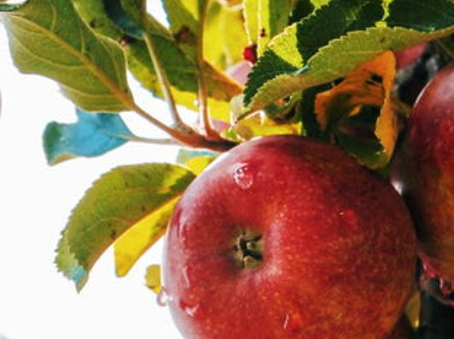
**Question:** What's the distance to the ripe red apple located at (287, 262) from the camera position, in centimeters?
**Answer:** 44.1 cm

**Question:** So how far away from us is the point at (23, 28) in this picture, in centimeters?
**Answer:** 45.7 cm

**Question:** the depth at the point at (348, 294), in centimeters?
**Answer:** 43.4 cm

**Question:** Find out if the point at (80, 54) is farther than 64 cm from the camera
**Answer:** no

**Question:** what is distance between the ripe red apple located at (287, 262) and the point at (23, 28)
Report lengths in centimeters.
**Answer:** 10.9 cm

